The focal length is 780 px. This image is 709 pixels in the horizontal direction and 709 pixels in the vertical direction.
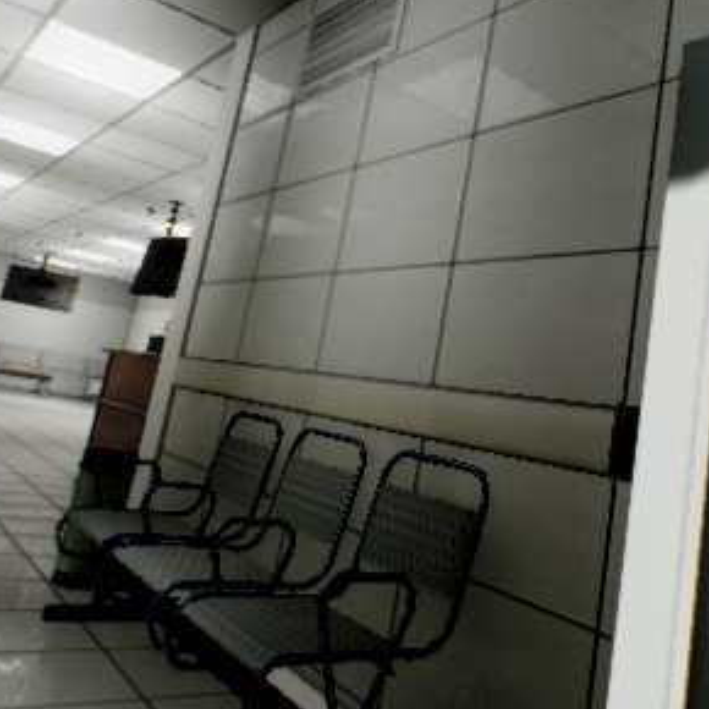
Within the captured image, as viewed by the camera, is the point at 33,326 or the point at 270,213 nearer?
the point at 270,213

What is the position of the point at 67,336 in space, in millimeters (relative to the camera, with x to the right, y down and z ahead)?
(-7580, -654, 22076)

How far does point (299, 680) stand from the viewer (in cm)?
301

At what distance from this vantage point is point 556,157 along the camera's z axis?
2.37m

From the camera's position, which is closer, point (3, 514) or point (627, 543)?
point (627, 543)

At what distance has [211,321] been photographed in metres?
4.47

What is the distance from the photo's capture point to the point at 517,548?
224 centimetres

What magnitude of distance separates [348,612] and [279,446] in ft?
2.87

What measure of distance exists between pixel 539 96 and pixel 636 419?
1.17 metres

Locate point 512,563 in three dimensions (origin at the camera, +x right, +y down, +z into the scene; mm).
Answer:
(455, 574, 2251)

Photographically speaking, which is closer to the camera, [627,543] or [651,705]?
[651,705]

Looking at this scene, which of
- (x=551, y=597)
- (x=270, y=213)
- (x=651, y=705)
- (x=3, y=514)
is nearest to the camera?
(x=651, y=705)

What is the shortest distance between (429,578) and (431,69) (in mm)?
1943

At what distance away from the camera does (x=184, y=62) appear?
566cm

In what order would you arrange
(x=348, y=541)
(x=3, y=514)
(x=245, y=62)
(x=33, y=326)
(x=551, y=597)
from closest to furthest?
1. (x=551, y=597)
2. (x=348, y=541)
3. (x=245, y=62)
4. (x=3, y=514)
5. (x=33, y=326)

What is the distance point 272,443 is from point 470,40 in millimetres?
1916

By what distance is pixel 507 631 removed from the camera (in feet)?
7.30

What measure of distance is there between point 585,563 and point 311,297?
1880 millimetres

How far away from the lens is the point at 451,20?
3.02 metres

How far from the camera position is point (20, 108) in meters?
7.65

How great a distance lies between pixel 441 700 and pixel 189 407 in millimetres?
2476

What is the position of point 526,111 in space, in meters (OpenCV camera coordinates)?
(0.59, -0.83, 2.53)

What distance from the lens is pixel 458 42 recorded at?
2.95 m
